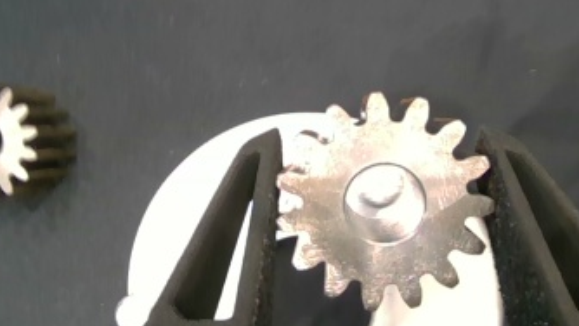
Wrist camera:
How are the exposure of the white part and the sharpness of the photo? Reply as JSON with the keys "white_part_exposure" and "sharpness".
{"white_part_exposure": "very bright, looks washed out", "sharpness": "somewhat soft"}

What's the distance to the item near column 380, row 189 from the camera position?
about 4.3 in

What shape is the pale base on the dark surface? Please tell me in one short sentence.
It looks rounded, with a curved outer edge.

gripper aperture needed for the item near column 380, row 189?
about 0.6 in

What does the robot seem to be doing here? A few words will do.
Picking up or placing a gear

